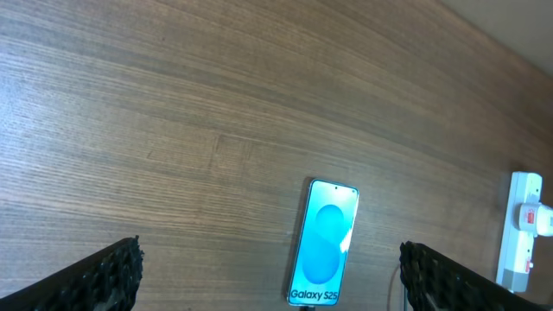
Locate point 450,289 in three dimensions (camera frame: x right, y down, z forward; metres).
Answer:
(0.046, 0.035, 0.073)

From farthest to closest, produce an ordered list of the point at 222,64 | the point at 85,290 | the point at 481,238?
the point at 481,238 → the point at 222,64 → the point at 85,290

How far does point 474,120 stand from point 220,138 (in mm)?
428

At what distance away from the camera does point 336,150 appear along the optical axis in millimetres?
352

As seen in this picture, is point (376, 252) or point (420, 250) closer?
point (420, 250)

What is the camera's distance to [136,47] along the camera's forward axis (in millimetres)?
262

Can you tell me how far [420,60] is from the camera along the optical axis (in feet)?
1.36

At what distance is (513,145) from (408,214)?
29.0 centimetres

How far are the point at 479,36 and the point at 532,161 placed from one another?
27.0cm

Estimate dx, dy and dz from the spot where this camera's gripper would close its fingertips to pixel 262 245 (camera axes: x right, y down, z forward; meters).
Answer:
(-0.016, 0.065, 0.216)

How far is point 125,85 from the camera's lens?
10.19 inches

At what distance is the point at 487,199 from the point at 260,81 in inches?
17.52

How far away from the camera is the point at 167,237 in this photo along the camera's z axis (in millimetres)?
272

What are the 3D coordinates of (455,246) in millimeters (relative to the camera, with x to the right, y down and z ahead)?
(285, 144, 444)

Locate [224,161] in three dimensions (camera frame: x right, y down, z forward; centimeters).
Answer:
(-5.6, 0.5, 29.6)

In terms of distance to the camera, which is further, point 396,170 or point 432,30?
point 432,30

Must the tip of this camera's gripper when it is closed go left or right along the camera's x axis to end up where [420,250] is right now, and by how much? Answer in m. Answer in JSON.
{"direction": "right", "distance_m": 0.047}

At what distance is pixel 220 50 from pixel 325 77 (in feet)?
0.43

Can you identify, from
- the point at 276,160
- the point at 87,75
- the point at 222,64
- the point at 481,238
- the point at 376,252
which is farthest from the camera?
the point at 481,238

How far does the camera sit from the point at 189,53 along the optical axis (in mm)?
282

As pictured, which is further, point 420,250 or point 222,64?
point 222,64

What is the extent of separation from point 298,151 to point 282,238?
101 mm

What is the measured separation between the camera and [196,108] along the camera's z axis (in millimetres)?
285

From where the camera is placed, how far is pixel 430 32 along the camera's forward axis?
0.42 meters

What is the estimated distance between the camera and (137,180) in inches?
10.31

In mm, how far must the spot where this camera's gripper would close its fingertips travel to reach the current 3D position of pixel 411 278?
47

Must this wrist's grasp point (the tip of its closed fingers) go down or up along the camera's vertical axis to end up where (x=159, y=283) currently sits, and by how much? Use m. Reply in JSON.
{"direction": "down", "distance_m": 0.089}
